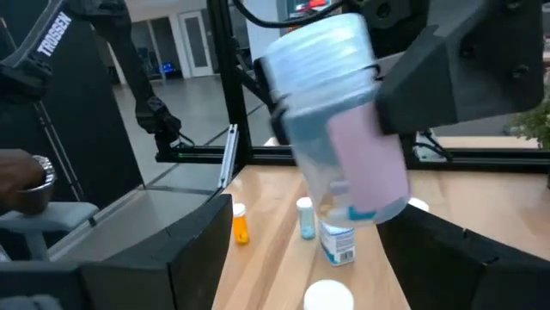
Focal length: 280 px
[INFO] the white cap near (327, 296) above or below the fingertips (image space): Below.
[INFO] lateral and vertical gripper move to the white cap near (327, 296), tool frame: Right by 3.7 cm; down by 15.6 cm.
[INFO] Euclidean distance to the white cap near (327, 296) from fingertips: 18.8 cm.
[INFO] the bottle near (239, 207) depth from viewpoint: 41.9 cm.
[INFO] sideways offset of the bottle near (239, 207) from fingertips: Left by 6.7 cm.
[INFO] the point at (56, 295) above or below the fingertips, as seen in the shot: Below.
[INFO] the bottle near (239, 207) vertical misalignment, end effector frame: Down by 16.5 cm.
